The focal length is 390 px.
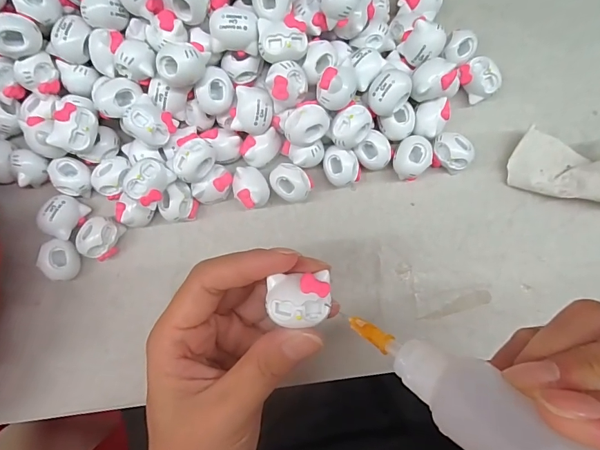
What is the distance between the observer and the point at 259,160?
0.773 feet

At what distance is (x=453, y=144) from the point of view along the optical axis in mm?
234

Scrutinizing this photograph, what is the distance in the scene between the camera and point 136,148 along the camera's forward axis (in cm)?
22.8

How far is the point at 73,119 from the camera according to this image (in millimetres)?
210

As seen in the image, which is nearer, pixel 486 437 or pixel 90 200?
pixel 486 437

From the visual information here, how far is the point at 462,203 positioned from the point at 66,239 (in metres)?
0.24

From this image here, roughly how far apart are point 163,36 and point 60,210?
0.12 meters

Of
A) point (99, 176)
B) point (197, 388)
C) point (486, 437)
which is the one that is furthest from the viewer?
point (99, 176)

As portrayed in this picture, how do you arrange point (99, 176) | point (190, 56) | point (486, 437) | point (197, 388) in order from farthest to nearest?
1. point (99, 176)
2. point (190, 56)
3. point (197, 388)
4. point (486, 437)

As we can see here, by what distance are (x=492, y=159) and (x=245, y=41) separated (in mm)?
170

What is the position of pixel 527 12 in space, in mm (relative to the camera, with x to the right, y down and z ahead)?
(151, -141, 261)

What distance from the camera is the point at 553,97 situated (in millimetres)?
255

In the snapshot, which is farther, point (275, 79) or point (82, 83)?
point (82, 83)

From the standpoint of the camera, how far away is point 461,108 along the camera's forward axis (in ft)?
0.84

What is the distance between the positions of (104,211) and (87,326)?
7.1 cm

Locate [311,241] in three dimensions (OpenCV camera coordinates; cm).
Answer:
(0.7, 1.0, 24.8)

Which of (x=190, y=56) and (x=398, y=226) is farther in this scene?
(x=398, y=226)

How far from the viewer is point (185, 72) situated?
0.657 ft

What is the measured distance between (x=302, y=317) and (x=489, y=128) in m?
0.19

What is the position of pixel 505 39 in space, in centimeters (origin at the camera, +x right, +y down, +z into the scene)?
(13.6, -12.3, 26.0)

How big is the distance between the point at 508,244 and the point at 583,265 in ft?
0.15

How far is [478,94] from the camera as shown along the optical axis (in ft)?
0.80

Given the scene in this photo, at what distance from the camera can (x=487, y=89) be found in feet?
0.79
